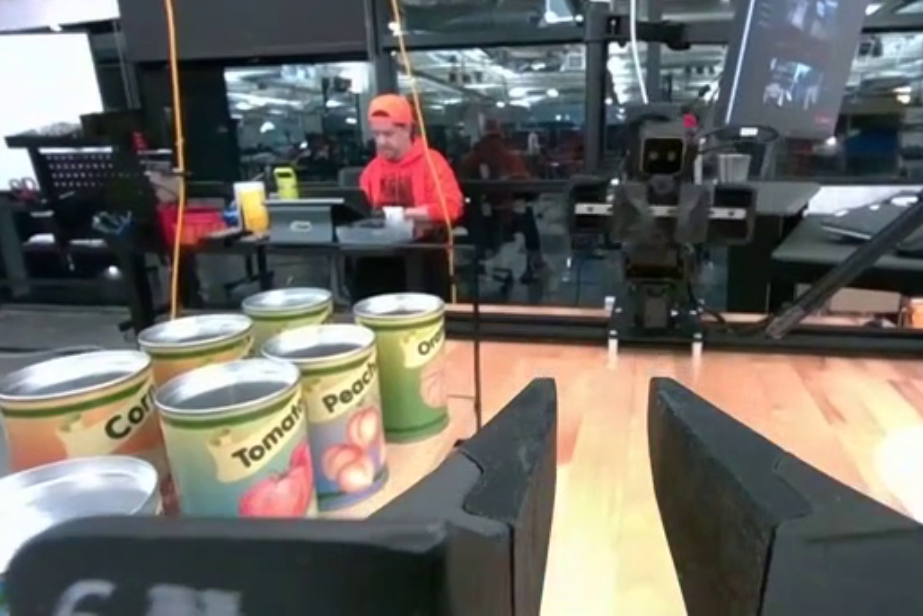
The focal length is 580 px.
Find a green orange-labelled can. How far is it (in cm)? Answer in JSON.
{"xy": [403, 316], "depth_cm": 42.1}
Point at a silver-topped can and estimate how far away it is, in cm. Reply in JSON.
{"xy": [282, 309], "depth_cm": 43.8}
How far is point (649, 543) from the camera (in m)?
0.39
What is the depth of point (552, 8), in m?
3.57
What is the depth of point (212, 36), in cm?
362.4
